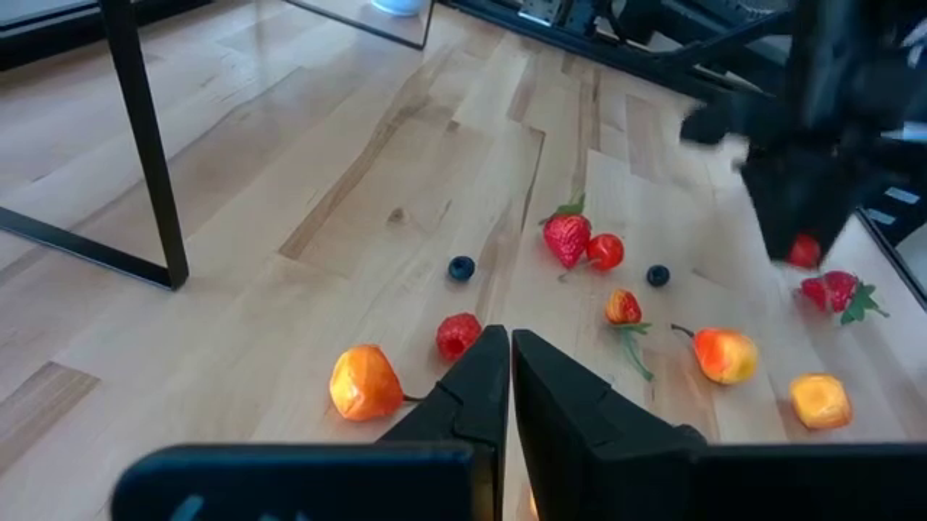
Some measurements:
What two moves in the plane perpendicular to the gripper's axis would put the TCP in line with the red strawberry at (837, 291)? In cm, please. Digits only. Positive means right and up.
(28.9, -9.3)
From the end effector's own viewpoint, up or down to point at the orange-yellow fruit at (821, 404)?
down
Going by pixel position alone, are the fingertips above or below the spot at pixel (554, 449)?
above
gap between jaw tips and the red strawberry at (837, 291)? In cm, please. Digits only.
39.4
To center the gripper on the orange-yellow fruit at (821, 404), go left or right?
right
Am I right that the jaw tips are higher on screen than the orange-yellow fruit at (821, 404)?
yes
